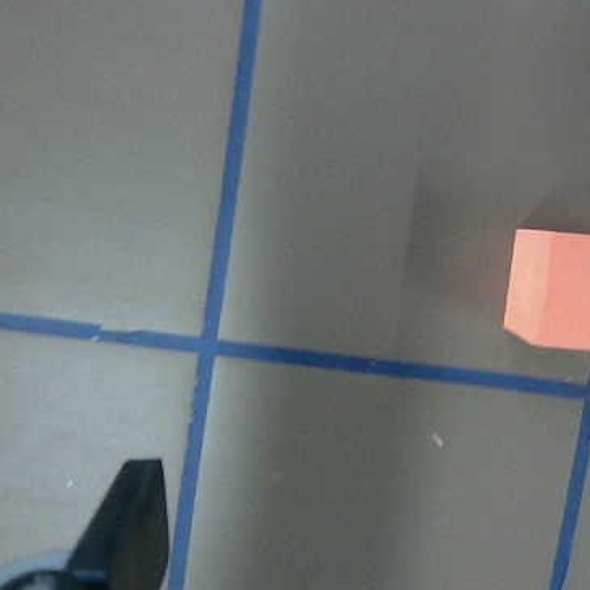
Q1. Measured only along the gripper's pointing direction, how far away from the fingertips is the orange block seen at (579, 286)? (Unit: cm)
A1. Something like 25 cm.

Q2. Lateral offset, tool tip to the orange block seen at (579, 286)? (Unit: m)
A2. It comes to 0.11 m to the right.

